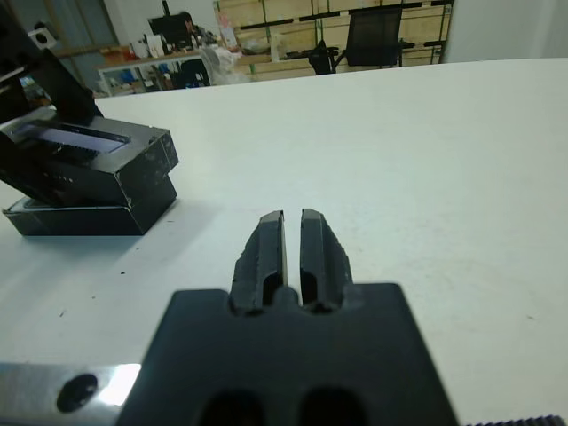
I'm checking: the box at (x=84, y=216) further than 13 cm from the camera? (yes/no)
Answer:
yes
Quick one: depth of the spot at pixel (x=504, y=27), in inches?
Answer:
about 74.6 in
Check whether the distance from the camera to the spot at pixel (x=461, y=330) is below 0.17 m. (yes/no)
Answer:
yes
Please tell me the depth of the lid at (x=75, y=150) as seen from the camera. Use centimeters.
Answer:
about 16.2 cm
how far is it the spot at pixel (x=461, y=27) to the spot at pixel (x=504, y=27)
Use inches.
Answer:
about 12.0 in
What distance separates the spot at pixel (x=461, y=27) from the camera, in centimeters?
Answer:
about 199.3 cm
